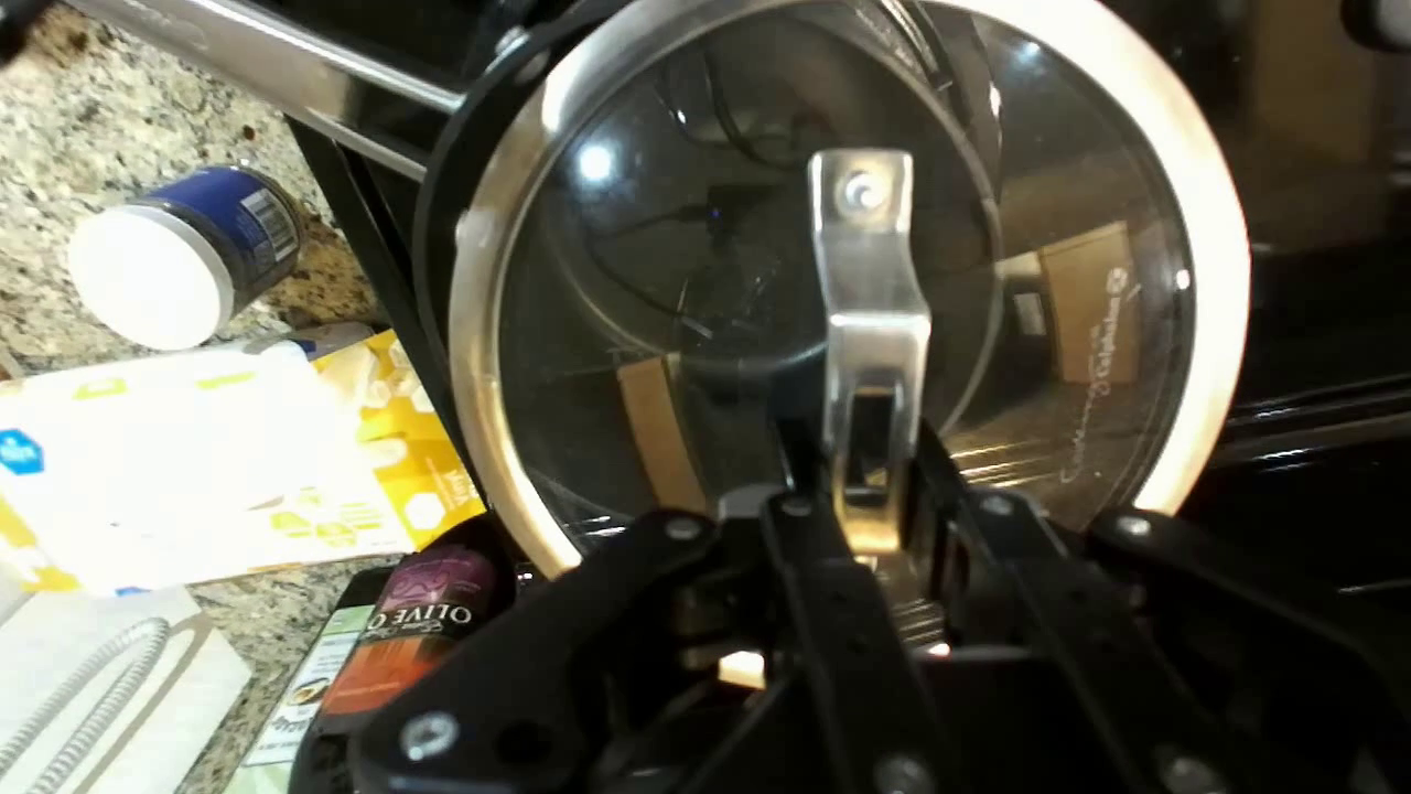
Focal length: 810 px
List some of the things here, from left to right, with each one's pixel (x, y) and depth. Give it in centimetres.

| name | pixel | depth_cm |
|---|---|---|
| blue bottle with white cap | [168, 267] | 35.4 |
| yellow and white package | [197, 465] | 44.0 |
| black frying pan | [461, 153] | 22.8 |
| black stove | [1306, 104] | 32.4 |

